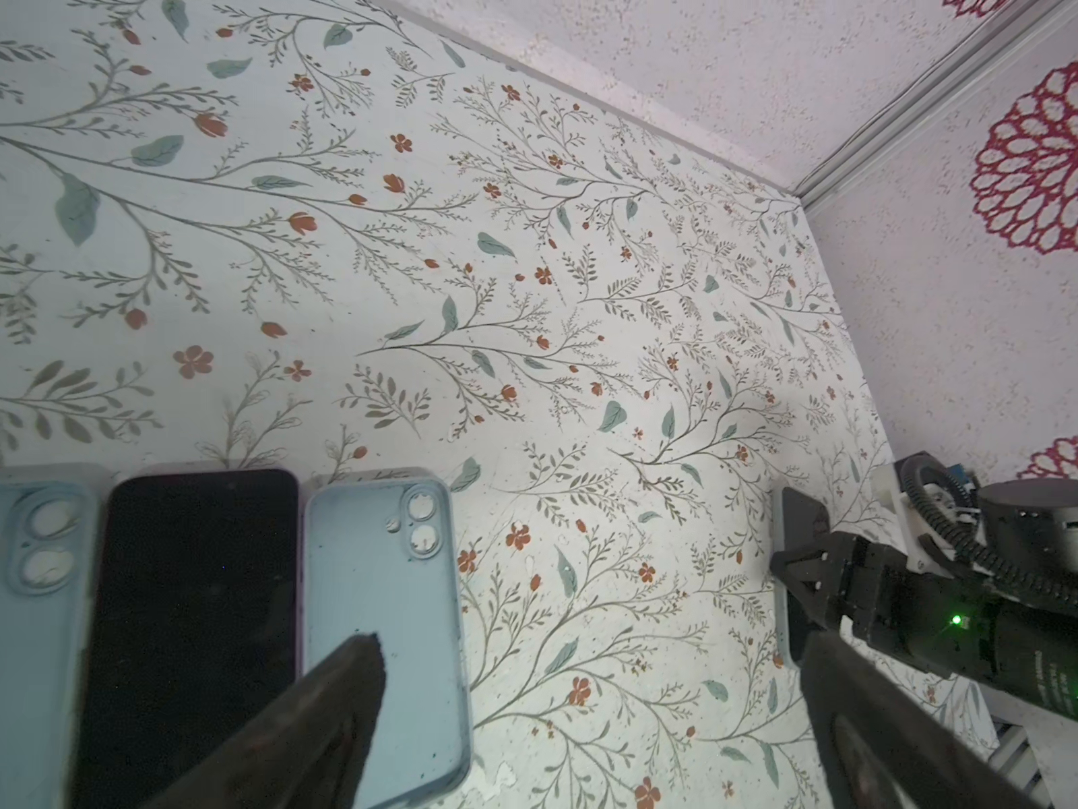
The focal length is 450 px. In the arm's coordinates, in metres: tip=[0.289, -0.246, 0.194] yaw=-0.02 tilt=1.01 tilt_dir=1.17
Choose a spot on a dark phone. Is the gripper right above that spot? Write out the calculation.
Dark phone: pixel (194, 611)
Where the gripper would land: (403, 645)
Gap right in the picture ≈ -0.091 m
Gap up in the picture ≈ 0.014 m
Picture right, in the arm's axes = (cos(yaw), sin(yaw)) = (cos(-0.02), sin(-0.02)) = (1.000, -0.020)
Picture up, in the arm's axes = (-sin(yaw), cos(yaw)) = (0.020, 1.000)
Move = gap right × picture right + gap up × picture up = -0.091 × (1.000, -0.020) + 0.014 × (0.020, 1.000) = (-0.091, 0.016) m
Goal = tip + move = (0.289, -0.246) + (-0.091, 0.016) = (0.198, -0.230) m
Distance to move = √((-0.091)² + 0.016²) = 0.092 m
Lined up (within 0.02 m)? 0.092 ≥ 0.02, so no
